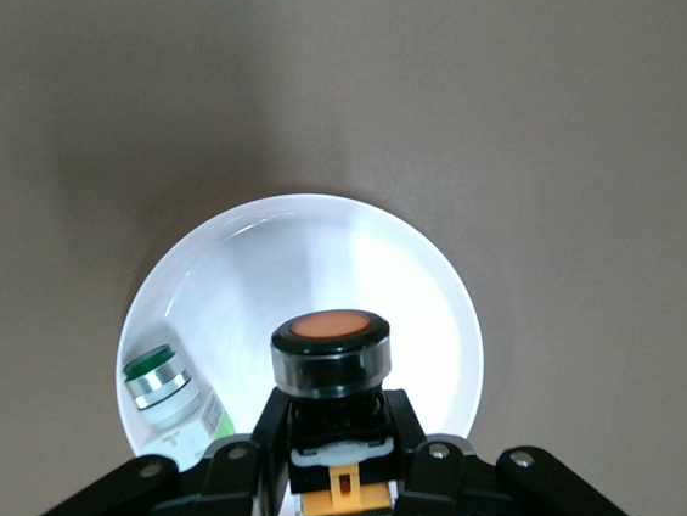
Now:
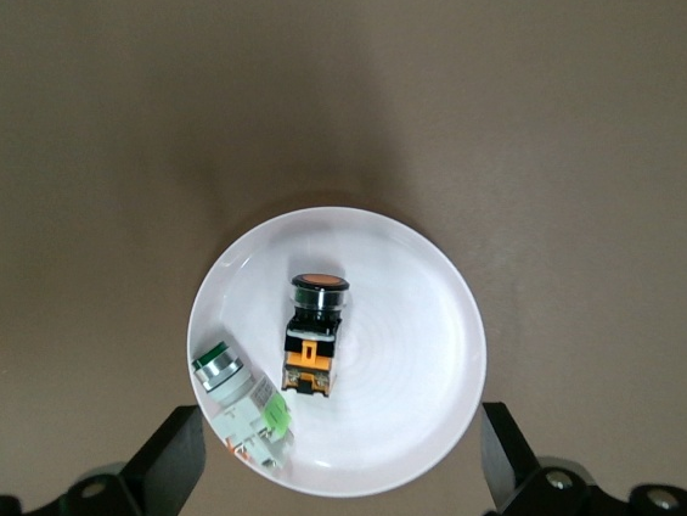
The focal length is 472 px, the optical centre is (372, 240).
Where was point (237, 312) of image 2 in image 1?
[189, 310]
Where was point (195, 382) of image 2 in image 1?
[122, 395]
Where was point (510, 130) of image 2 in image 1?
[530, 141]
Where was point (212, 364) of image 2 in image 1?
[151, 376]
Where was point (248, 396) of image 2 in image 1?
[197, 419]
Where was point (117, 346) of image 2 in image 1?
[7, 340]
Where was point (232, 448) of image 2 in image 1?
hidden
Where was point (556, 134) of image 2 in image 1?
[575, 153]
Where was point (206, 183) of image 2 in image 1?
[169, 143]
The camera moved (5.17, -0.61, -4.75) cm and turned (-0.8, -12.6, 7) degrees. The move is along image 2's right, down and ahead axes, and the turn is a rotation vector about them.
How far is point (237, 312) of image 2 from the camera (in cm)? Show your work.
Same point in image 1: (189, 310)
Lens distortion: small
Without the rotation = (189, 310) rotated by (0.8, 12.6, -7) degrees = (309, 314)
Shift in x = 309 − 237 = 72 px
Pixels from centre = 309 − 372 = -63 px
Depth = (focal length × move right − pixels from centre × move ahead) / shift = (472 × 5.17 − (-63) × (-4.75)) / 72 = (2440.24 − 299.25) / 72 = 2140.99 / 72 = 29.7 cm
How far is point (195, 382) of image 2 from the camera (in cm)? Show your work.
Same point in image 1: (122, 395)
Lens distortion: small
Without the rotation = (122, 395) rotated by (0.8, 12.6, -7) degrees = (261, 396)
Shift in x = 261 − 195 = 66 px
Pixels from centre = 261 − 372 = -111 px
Depth = (focal length × move right − pixels from centre × move ahead) / shift = (472 × 5.17 − (-111) × (-4.75)) / 66 = (2440.24 − 527.25) / 66 = 1912.99 / 66 = 29.0 cm
